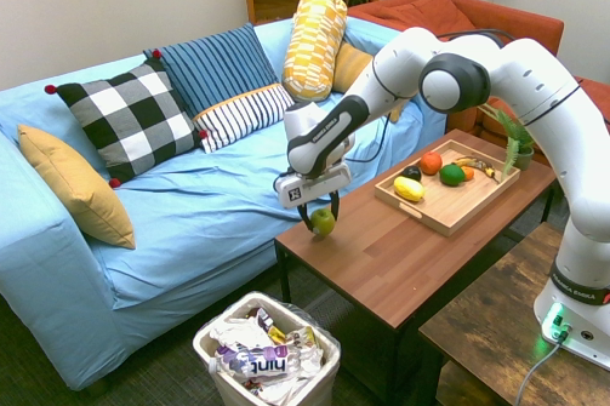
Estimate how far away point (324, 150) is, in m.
1.027
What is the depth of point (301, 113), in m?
1.132
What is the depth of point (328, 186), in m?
1.270
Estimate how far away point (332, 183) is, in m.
1.274
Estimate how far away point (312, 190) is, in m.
1.251
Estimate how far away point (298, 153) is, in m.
1.052
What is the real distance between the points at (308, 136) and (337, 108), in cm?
10.2
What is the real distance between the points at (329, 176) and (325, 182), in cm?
1.8
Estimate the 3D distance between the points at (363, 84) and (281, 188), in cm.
38.5
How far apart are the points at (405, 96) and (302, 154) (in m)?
0.260
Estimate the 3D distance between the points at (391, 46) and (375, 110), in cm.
12.7
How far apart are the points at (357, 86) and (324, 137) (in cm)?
12.9
